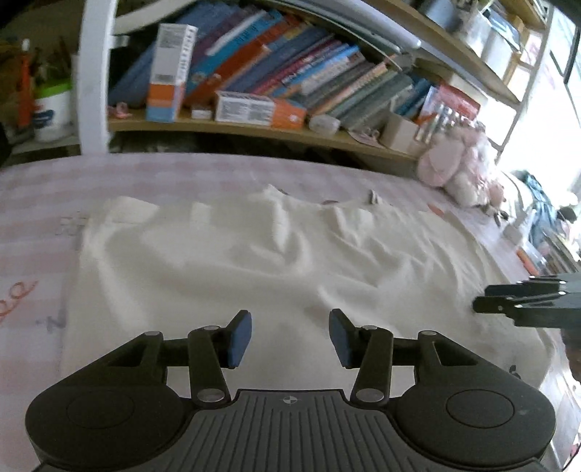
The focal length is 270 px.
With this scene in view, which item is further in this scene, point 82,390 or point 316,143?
point 316,143

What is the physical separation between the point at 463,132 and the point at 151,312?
648mm

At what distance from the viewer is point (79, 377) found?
5.5 cm

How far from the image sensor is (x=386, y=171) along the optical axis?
570 mm

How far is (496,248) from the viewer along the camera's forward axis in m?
0.418

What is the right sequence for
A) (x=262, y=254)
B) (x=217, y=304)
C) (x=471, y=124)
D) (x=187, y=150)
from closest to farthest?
(x=217, y=304) < (x=262, y=254) < (x=187, y=150) < (x=471, y=124)

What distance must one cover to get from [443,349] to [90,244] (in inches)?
9.90

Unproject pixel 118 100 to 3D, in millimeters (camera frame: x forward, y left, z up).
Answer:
(305, 262, 228)

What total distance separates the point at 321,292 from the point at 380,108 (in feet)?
1.450

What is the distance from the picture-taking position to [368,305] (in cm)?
21.9

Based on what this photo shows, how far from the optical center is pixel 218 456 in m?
0.040

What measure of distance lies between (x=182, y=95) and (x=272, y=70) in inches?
5.94

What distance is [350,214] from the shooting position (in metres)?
0.305

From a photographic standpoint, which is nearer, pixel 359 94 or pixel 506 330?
pixel 506 330

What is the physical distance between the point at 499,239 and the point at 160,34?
0.700 m

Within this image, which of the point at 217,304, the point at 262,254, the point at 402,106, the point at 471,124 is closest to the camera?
the point at 217,304

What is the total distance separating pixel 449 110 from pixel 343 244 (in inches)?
20.58

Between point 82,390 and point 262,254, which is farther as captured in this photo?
point 262,254

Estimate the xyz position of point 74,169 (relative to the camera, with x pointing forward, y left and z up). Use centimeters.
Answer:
(25.3, 27.6, 10.4)

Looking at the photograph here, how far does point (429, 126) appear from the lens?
1.655 feet

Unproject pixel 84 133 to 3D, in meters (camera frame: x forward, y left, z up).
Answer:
(0.260, 0.276, 0.156)

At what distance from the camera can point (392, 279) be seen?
251 mm

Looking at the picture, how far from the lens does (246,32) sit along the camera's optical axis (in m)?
0.314
